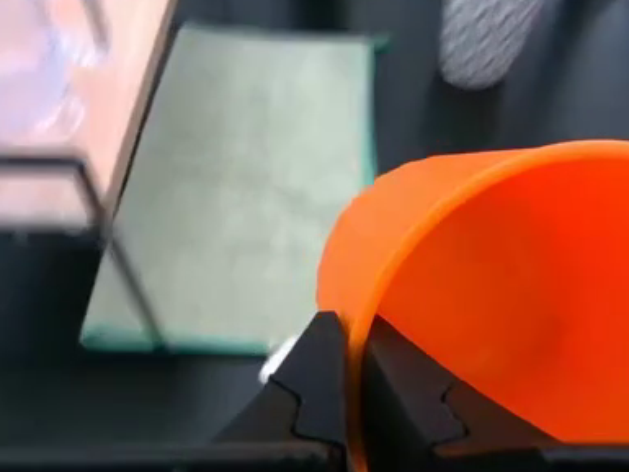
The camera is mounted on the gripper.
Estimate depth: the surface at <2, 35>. 204 millimeters
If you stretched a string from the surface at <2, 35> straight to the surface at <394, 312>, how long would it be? 184 millimeters
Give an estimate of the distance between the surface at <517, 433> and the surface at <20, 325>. 360 millimeters
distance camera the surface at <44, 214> 216 millimeters
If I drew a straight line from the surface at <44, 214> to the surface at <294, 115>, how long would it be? 293 millimeters
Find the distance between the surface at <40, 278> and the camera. 367 millimeters
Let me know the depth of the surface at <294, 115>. 475 millimeters
